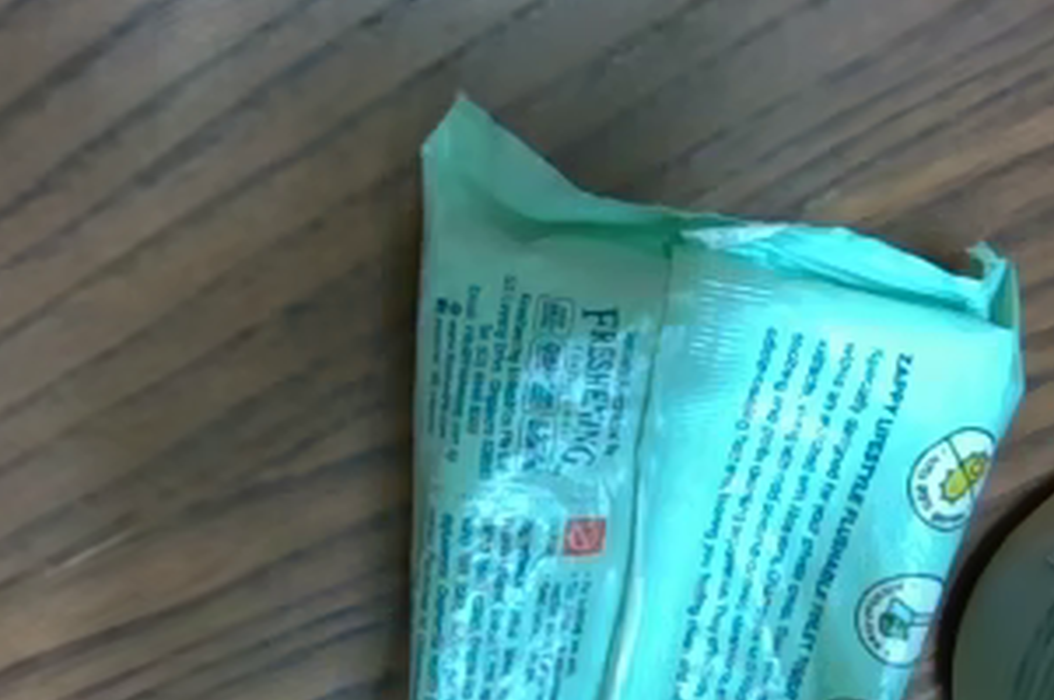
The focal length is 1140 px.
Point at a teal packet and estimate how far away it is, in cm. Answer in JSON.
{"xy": [723, 386], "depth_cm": 13.2}
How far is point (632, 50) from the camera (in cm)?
14.8
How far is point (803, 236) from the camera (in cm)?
12.9
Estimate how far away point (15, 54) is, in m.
0.146
